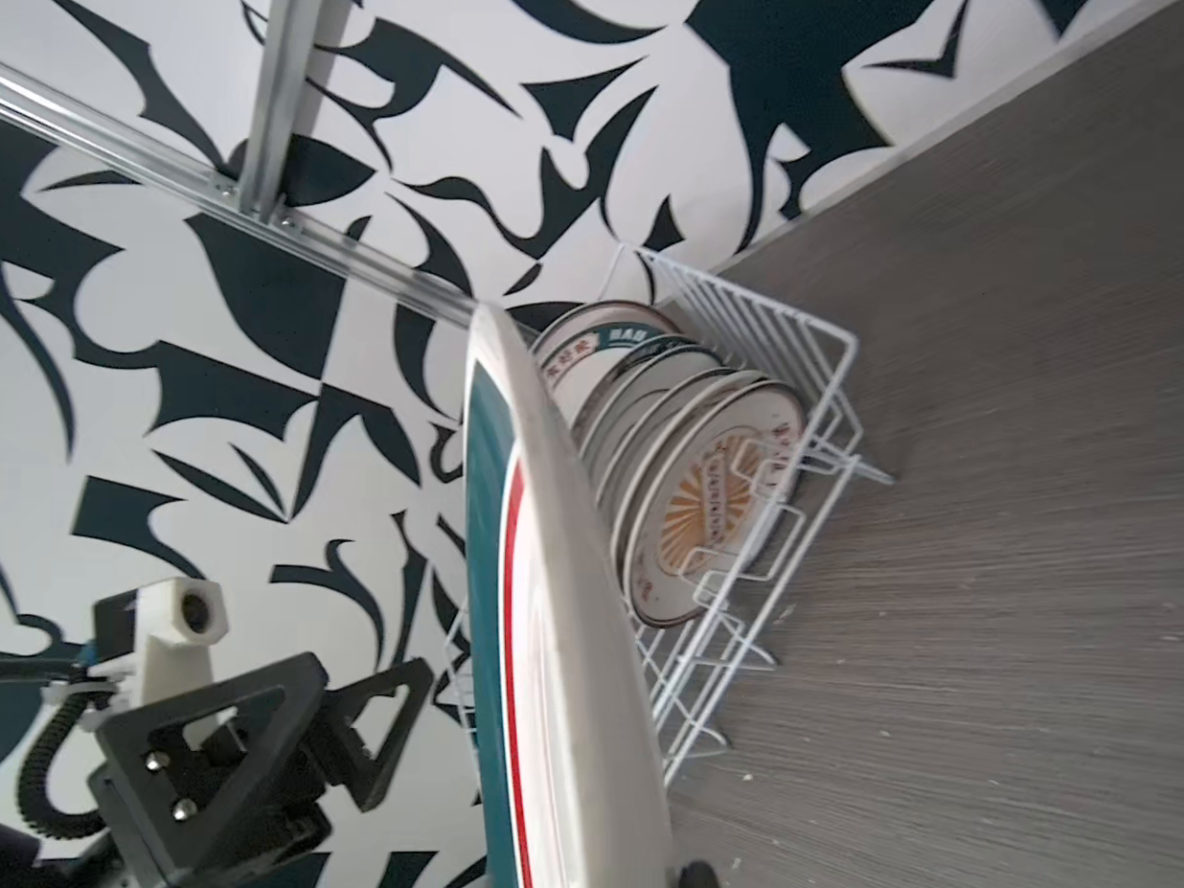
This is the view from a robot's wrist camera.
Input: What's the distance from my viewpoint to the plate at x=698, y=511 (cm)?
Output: Estimated at 40.5 centimeters.
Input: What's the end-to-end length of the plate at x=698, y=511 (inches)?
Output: 6.5 inches end to end.
